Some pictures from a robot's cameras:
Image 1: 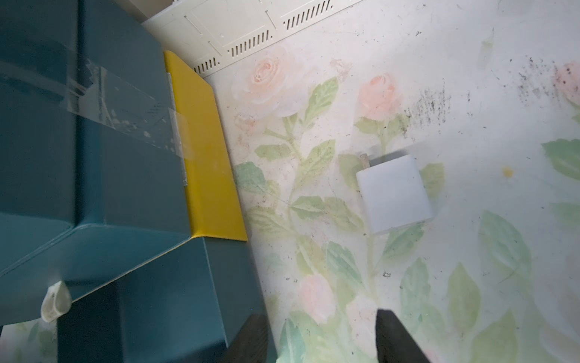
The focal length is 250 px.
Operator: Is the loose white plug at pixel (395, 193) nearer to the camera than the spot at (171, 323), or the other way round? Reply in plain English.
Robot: Looks like the loose white plug at pixel (395, 193).
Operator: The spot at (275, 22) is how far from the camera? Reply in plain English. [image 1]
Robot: Approximately 0.301 meters.
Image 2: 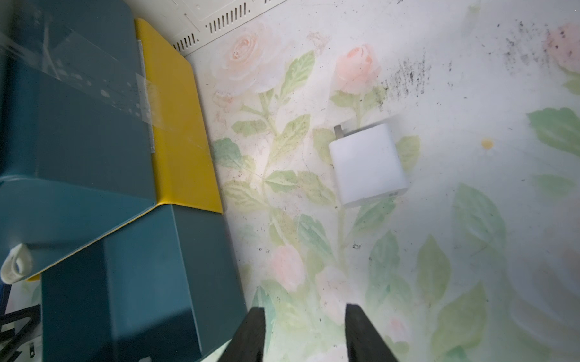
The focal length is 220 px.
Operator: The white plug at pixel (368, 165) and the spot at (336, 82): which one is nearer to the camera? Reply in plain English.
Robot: That would be the white plug at pixel (368, 165).
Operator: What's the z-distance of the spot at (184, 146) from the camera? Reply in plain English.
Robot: It's roughly 0.212 meters from the lens.
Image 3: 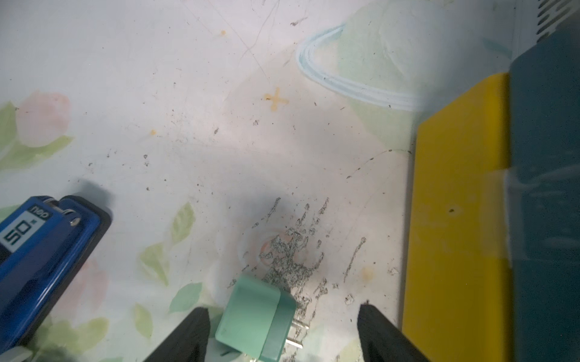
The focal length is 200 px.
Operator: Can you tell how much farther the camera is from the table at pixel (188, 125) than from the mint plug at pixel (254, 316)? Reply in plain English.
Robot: By about 0.041 meters.
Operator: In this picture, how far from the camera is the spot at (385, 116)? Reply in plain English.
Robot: About 0.210 meters from the camera.
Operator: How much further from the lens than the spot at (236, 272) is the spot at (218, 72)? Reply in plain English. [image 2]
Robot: The gap is 0.070 meters.
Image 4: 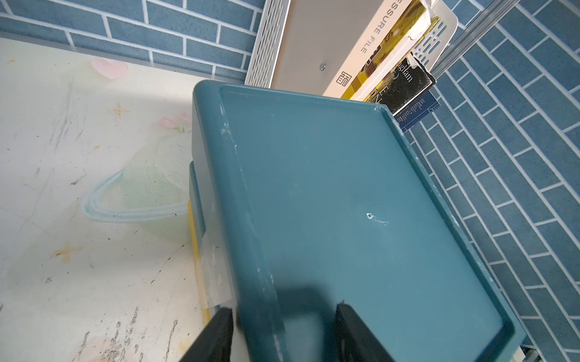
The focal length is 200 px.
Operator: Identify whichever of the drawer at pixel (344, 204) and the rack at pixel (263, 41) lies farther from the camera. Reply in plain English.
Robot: the rack
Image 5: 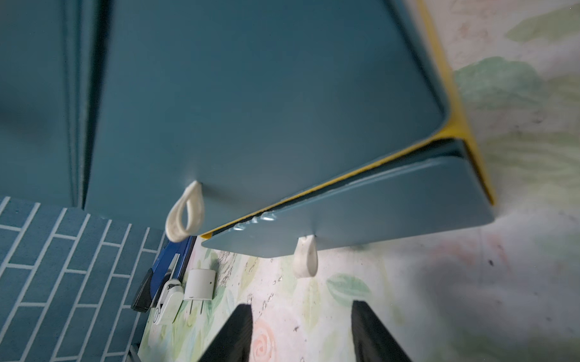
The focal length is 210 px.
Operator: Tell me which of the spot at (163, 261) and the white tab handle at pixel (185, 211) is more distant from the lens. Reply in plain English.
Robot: Probably the spot at (163, 261).
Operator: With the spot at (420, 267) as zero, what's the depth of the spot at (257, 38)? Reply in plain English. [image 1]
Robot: The spot at (257, 38) sits 0.118 meters further back.
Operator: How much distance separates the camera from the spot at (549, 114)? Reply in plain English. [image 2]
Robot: I'd estimate 0.152 meters.
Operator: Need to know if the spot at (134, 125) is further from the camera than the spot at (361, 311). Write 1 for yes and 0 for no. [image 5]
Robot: 0
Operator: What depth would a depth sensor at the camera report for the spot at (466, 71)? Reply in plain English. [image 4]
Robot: Somewhere near 0.596 meters.
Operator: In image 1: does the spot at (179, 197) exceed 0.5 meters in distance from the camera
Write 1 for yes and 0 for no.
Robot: 0
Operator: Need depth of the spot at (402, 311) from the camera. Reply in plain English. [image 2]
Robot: Its depth is about 0.158 meters.
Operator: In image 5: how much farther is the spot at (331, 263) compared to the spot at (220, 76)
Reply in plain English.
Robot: The spot at (331, 263) sits 0.117 meters further back.
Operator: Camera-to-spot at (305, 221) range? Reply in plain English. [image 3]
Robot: About 0.179 meters.
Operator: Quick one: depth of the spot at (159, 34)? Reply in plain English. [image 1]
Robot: 0.297 meters.
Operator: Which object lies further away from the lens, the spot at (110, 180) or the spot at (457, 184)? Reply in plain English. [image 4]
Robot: The spot at (457, 184) lies farther out.
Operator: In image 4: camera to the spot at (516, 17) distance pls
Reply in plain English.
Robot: I'd estimate 0.506 meters.
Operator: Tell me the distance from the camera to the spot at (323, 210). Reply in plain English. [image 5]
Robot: The spot at (323, 210) sits about 0.101 meters away.
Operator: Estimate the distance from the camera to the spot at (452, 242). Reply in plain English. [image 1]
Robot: 0.194 meters.
